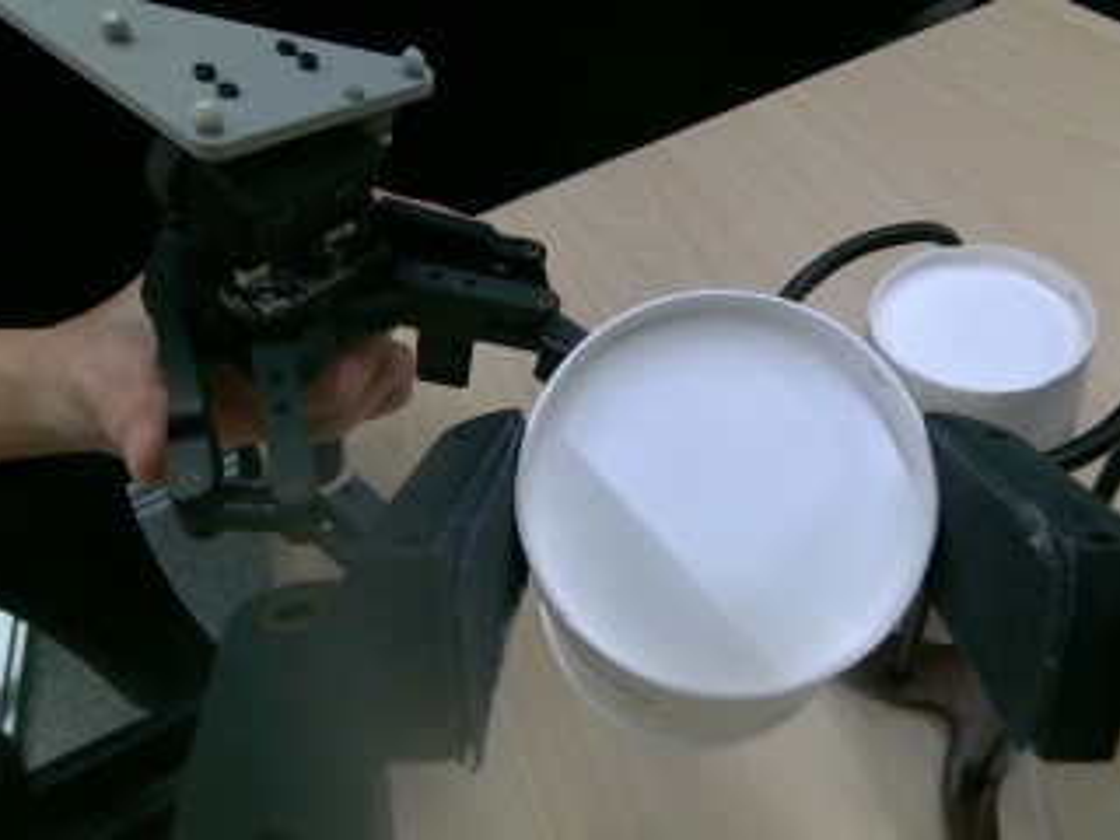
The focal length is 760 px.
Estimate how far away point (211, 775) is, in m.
0.050
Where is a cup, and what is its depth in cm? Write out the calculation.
Position in the image: (981, 309)
Endpoints: (873, 298), (1086, 365)
Apparent span = sqrt((1086 - 873)^2 + (365 - 298)^2) = 223 px
Real span ≈ 5.2 cm
Distance = focal length * real span / apparent span = 760 * 5.2 / 223 = 17.7 cm
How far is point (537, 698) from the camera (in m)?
0.290
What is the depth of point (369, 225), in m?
0.224
